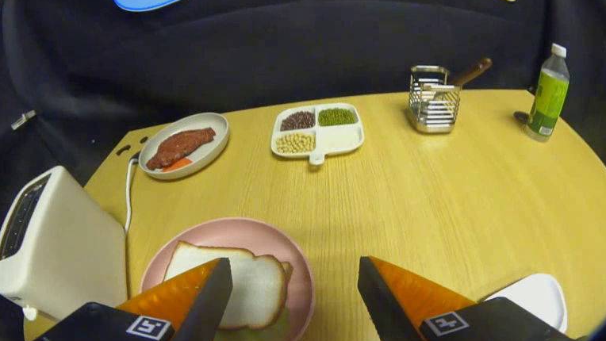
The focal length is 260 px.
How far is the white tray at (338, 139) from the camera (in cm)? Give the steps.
True size ≈ 15.8 cm
Opposite edges: (270, 140), (362, 129)
Size in the image = √((362 - 270)² + (140 - 129)²) = 93 px
Distance = focal length · true size / size in the image = 260 · 15.8 / 93 = 44.2 cm
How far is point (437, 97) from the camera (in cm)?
36.8
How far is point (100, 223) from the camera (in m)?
0.260
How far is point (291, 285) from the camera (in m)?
0.226
